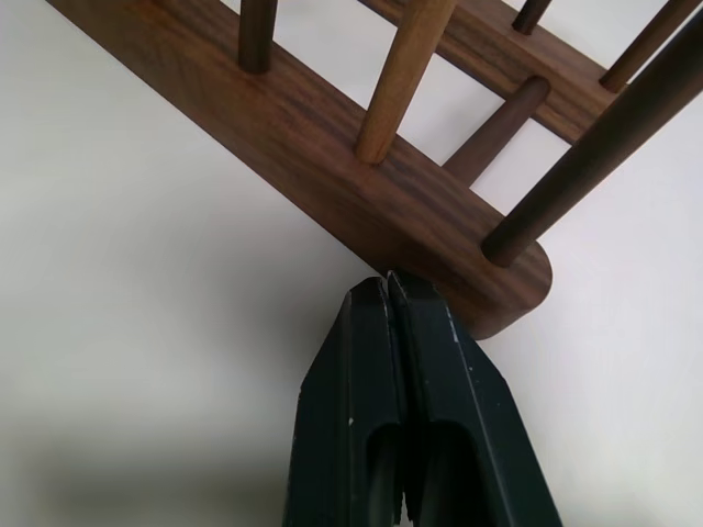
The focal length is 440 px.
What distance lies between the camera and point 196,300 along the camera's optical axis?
0.097 metres

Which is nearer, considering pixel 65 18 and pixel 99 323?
pixel 99 323

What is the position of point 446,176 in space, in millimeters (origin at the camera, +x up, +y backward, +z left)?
(21, -102, -24)

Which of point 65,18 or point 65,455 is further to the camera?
point 65,18

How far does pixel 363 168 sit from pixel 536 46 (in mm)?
117

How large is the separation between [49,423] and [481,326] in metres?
0.090

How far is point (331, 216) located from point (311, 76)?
37mm

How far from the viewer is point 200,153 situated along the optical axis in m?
0.118

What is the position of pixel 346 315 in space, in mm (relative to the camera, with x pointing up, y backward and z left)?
(-9, -75, 0)

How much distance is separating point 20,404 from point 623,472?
0.421ft

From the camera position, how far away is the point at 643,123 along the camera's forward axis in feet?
0.207

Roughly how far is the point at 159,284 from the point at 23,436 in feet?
0.122

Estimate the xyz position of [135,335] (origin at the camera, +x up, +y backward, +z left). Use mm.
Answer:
(-15, -91, 44)

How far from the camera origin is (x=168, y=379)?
8.8cm

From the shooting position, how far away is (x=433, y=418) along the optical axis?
56 mm

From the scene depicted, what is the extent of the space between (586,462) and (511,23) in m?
0.161

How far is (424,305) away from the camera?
0.073 metres

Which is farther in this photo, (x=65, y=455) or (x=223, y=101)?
(x=223, y=101)

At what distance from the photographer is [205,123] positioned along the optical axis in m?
0.120

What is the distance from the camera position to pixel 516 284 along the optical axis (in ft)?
0.304

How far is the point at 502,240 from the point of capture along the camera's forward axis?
0.293 feet
